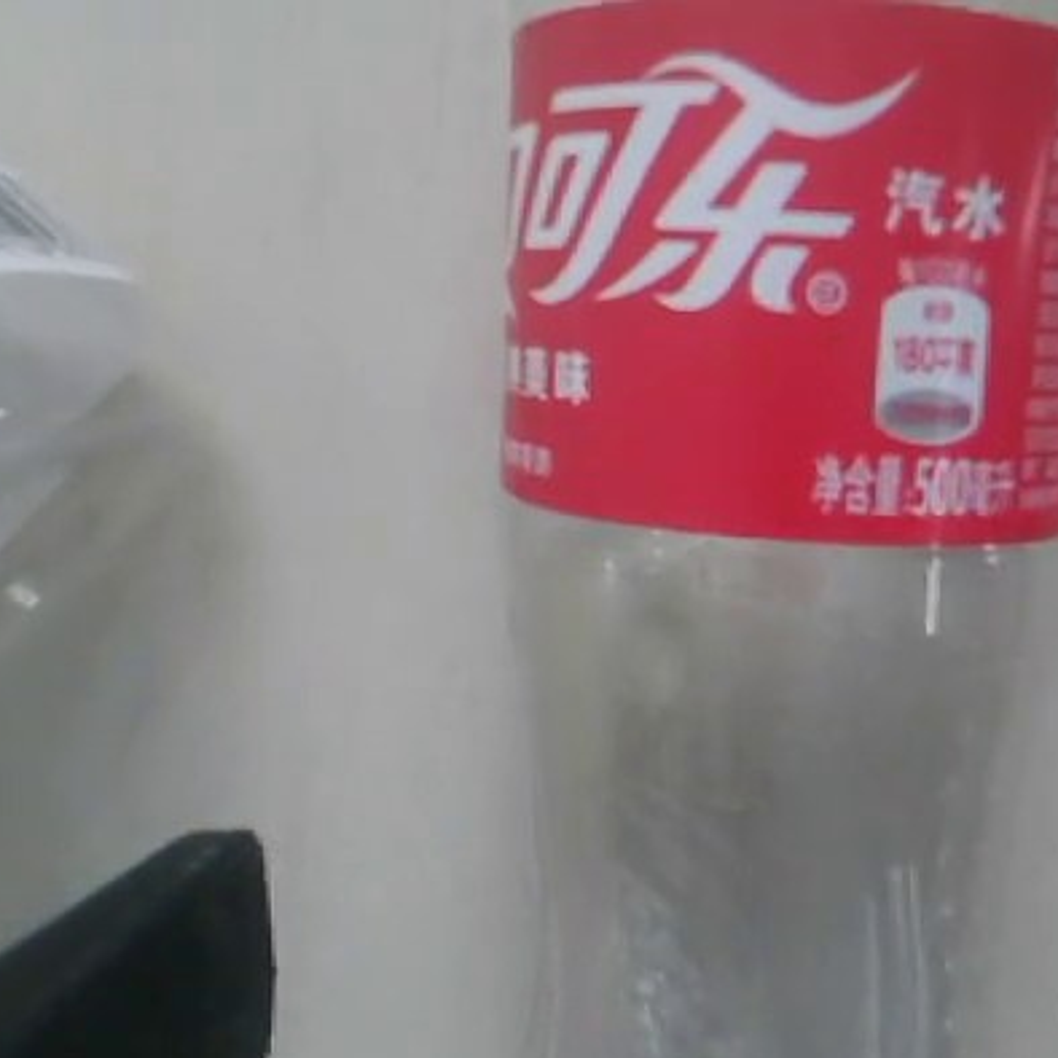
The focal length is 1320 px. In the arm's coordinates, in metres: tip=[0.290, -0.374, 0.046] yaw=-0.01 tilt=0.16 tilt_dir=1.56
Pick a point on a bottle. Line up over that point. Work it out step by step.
Bottle: pixel (772, 672)
Spot straight below the gripper: (737, 725)
Gap right in the picture ≈ 0.005 m
Gap up in the picture ≈ 0.008 m
Picture right, in the arm's axes = (cos(yaw), sin(yaw)) = (cos(-0.01), sin(-0.01)) = (1.000, -0.010)
Picture up, in the arm's axes = (-sin(yaw), cos(yaw)) = (0.010, 1.000)
Move = gap right × picture right + gap up × picture up = 0.005 × (1.000, -0.010) + 0.008 × (0.010, 1.000) = (0.005, 0.008) m
Goal = tip + move = (0.290, -0.374) + (0.005, 0.008) = (0.295, -0.366) m
Length of the move = √(0.005² + 0.008²) = 0.009 m
Lined up to begin with (within 0.02 m)? 0.009 < 0.02, so yes
